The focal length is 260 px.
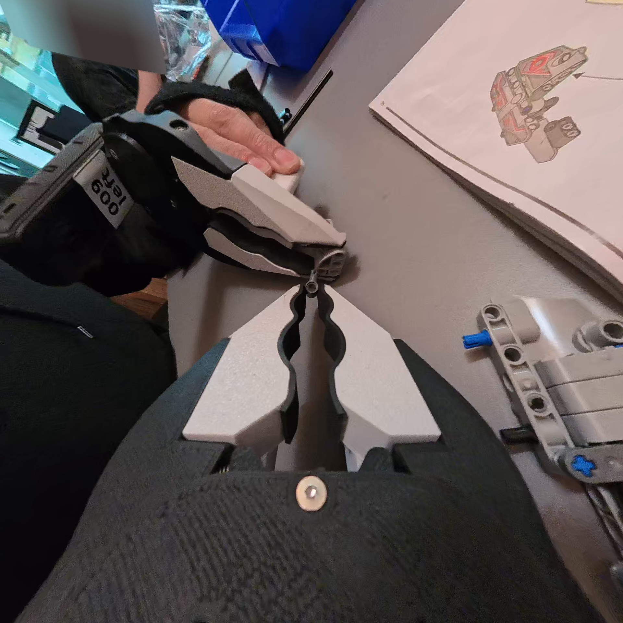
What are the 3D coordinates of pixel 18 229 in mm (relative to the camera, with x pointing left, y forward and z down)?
(143, 127, -40)

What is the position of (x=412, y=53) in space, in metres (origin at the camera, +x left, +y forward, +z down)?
(-0.070, 0.181, -0.179)

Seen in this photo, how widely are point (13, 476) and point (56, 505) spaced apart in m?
0.031

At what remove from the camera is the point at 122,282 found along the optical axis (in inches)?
13.70

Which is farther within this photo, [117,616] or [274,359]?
[274,359]

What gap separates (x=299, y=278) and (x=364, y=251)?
5.2 centimetres

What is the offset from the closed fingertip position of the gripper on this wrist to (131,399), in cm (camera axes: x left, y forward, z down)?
(15.9, 7.8, 9.2)

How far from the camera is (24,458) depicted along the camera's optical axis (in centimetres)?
16.6

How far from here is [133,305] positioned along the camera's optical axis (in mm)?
770

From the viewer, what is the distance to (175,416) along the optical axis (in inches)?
2.65

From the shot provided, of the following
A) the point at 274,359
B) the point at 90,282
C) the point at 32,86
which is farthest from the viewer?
the point at 32,86

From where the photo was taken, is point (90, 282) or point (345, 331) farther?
point (90, 282)

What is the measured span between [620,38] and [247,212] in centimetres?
16.7

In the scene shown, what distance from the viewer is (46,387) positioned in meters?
0.194

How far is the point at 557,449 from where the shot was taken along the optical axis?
7.6 centimetres

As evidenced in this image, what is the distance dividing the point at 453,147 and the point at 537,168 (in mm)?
47

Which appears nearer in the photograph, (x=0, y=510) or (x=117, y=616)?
(x=117, y=616)

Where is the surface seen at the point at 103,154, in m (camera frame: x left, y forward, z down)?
(0.132, 0.166, -0.100)

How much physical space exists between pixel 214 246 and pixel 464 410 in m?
0.183

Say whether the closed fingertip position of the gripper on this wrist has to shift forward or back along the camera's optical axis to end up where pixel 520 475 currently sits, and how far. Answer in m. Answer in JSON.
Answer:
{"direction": "back", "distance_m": 0.096}

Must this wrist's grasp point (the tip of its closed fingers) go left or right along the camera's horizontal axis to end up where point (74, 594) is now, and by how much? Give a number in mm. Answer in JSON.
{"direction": "left", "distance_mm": 35}

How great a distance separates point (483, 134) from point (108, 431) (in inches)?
12.16

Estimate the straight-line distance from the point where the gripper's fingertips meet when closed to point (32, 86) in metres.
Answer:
6.081

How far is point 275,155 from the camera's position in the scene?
0.498 ft

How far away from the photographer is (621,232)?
7.8cm

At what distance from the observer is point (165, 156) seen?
145mm

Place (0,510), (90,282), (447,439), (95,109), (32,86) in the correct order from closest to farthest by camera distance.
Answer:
1. (447,439)
2. (0,510)
3. (90,282)
4. (95,109)
5. (32,86)
